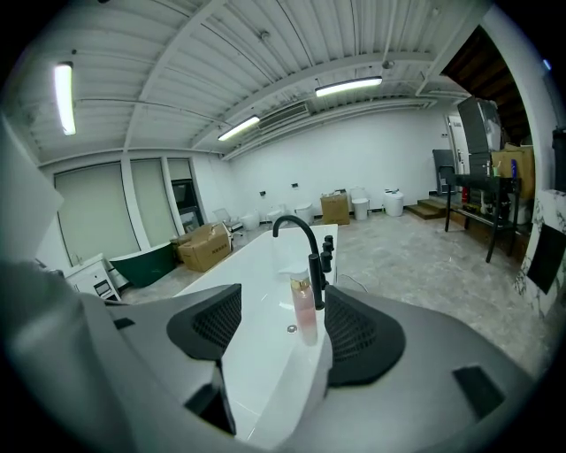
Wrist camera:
Find the depth of the point at (x=195, y=145).
A. 1.31 metres B. 2.73 metres C. 3.93 metres D. 1.89 metres
B
Find the depth of the point at (x=239, y=247).
A. 1.97 metres B. 2.79 metres
B
Find the depth of the point at (x=259, y=185).
A. 4.14 metres B. 8.92 metres
A
Find the depth of the point at (x=188, y=146).
A. 2.77 metres B. 1.85 metres
A
Find the depth of the point at (x=224, y=184).
A. 2.73 metres B. 4.06 metres
B
